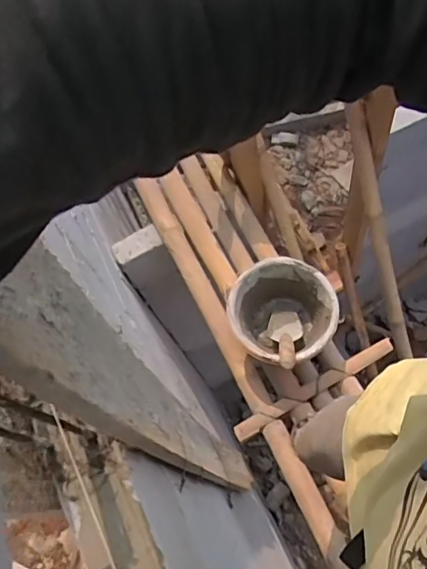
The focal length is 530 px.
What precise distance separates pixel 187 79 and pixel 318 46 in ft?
0.142

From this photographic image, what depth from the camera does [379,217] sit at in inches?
70.25

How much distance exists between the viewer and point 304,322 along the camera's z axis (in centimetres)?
142.0

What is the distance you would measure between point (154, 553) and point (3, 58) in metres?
0.513

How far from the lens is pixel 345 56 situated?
165 mm

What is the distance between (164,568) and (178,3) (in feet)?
1.728

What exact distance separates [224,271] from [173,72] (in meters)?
1.403

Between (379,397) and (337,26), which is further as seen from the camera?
(379,397)

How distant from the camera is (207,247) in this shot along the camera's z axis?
1543 mm

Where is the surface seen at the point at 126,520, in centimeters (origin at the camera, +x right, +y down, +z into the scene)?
(-8.5, 24.1, 54.3)

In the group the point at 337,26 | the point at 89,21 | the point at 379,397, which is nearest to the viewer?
the point at 89,21

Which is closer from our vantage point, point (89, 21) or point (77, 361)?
point (89, 21)

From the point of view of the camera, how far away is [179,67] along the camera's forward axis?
0.465 feet

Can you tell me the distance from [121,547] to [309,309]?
951mm

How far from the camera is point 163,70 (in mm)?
140

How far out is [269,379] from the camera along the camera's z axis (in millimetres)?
1411

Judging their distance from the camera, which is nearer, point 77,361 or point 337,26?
point 337,26

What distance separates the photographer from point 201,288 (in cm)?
155.7

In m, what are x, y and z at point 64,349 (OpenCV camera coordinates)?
(-0.111, 0.051, 0.425)

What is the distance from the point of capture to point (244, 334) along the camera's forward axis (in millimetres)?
1270

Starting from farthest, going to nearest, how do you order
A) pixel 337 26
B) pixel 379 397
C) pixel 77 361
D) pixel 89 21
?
pixel 379 397 > pixel 77 361 > pixel 337 26 > pixel 89 21

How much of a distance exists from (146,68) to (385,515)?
338 millimetres

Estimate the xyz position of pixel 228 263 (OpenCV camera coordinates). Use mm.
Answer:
(53, -57, 1562)
